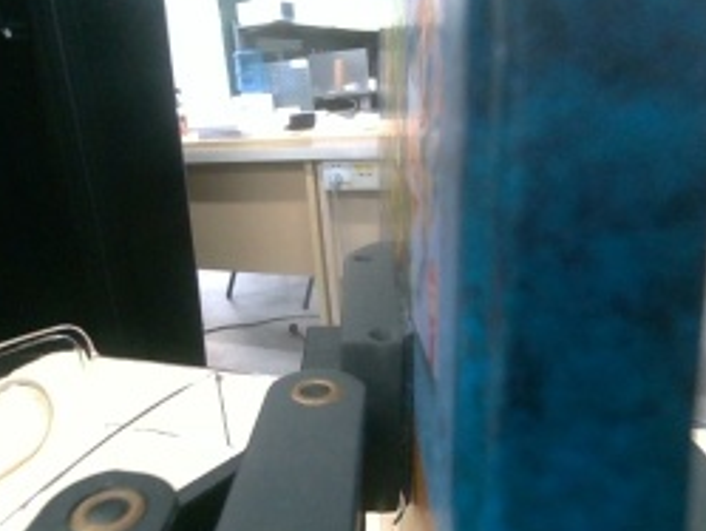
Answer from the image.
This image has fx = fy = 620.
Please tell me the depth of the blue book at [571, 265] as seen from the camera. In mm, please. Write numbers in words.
Thirty-eight millimetres.
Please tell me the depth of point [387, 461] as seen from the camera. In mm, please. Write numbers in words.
Eighty-six millimetres.
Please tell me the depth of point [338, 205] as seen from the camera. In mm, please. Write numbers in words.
One thousand seven hundred twenty-nine millimetres.
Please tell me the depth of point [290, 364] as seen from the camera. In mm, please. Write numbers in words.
Two thousand one hundred eighty-two millimetres.
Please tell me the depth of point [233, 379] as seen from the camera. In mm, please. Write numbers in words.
Five hundred fifty-six millimetres.
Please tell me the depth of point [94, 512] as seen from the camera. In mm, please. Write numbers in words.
Fifty-eight millimetres.
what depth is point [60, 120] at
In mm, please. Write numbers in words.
One thousand four hundred seventy-six millimetres.
